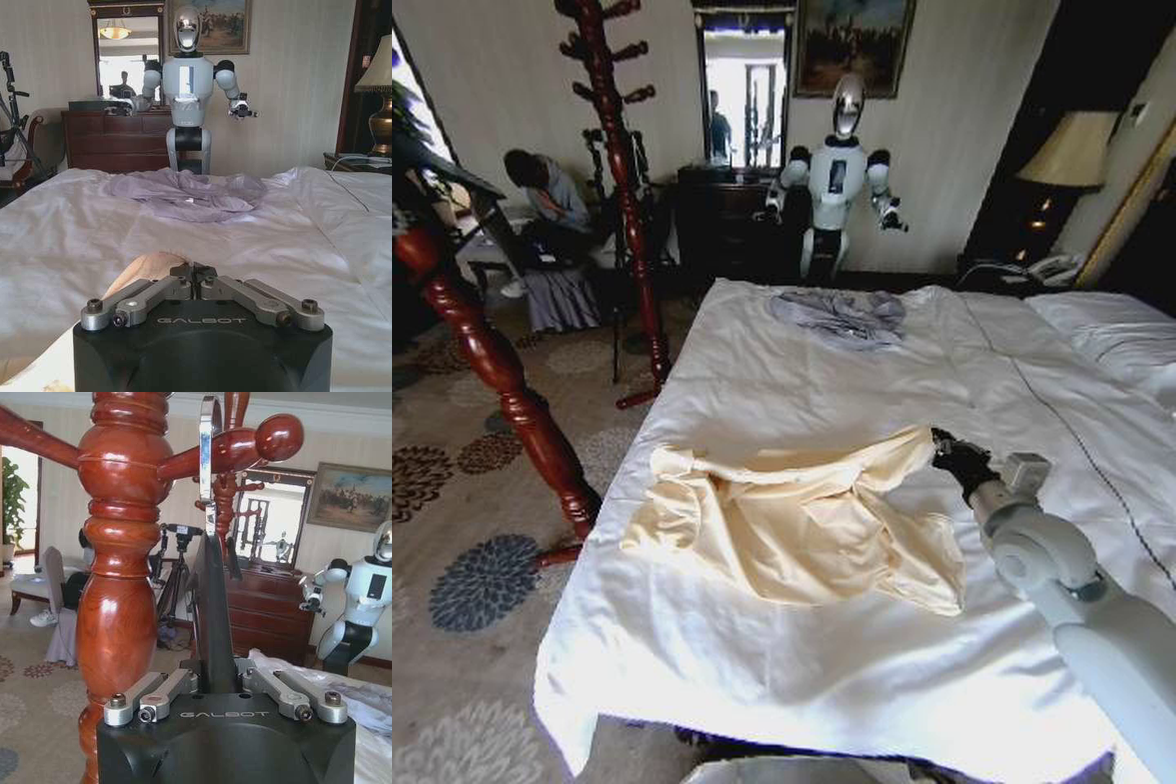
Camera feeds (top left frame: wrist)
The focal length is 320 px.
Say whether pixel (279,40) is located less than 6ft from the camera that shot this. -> Nope.
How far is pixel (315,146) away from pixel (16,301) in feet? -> 11.1
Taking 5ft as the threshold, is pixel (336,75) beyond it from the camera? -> Yep.
